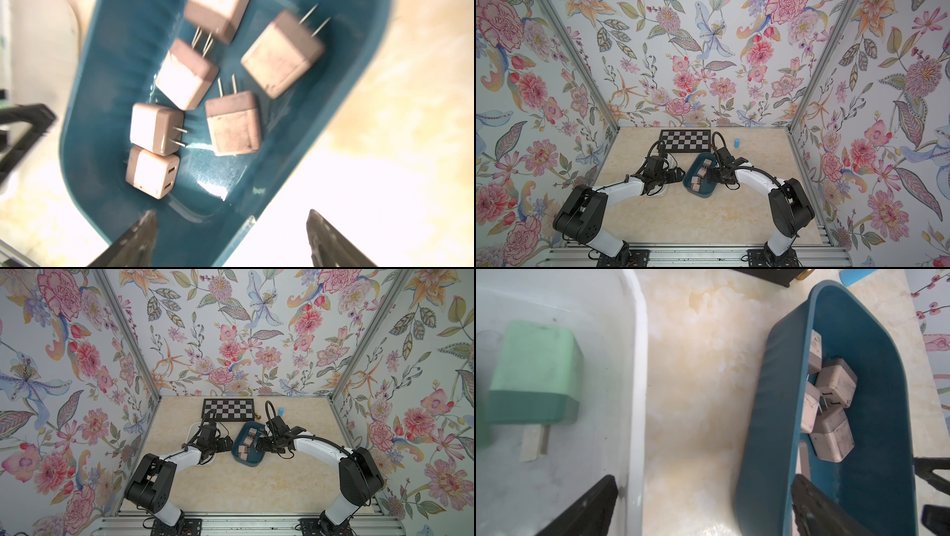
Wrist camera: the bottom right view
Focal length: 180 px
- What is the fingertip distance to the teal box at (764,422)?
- About 0.078 m from the teal box at (764,422).
